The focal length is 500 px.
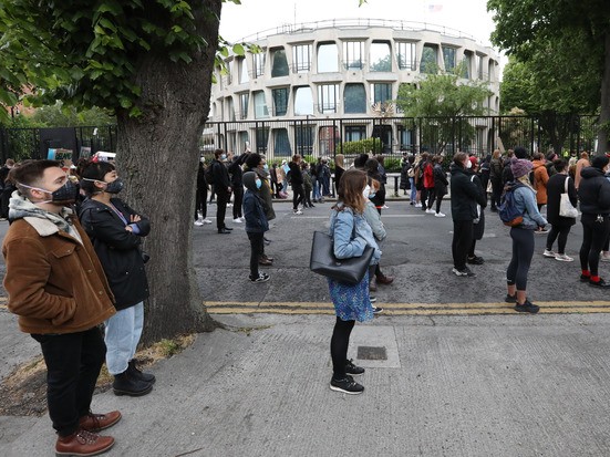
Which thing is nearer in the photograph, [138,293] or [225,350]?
[138,293]

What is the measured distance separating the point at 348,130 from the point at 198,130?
50.0m

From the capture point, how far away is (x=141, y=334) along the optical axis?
4185 millimetres

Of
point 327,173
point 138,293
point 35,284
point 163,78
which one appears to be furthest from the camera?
point 327,173

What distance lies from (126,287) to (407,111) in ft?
118

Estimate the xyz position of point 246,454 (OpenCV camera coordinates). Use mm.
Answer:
(-361, 1389, 3067)

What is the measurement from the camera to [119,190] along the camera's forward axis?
3.66m

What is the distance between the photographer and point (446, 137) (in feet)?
86.1

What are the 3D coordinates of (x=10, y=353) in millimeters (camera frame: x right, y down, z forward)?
(-2854, 1212, 4835)

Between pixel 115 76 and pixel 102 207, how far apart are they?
4.03 feet

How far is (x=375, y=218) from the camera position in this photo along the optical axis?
5566mm

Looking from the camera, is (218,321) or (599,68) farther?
(599,68)

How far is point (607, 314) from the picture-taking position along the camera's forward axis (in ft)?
18.3

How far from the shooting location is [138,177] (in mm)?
4420

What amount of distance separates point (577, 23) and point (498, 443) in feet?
60.2

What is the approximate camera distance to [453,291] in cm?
661

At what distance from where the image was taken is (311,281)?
712cm

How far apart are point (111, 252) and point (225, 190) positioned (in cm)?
754

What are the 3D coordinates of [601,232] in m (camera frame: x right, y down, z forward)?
(3.87, 0.06, 6.51)

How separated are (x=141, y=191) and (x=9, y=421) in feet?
6.62

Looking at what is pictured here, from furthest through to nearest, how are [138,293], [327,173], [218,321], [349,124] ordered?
[349,124]
[327,173]
[218,321]
[138,293]

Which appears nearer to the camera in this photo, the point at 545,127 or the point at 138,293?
the point at 138,293

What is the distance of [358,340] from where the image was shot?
16.1ft
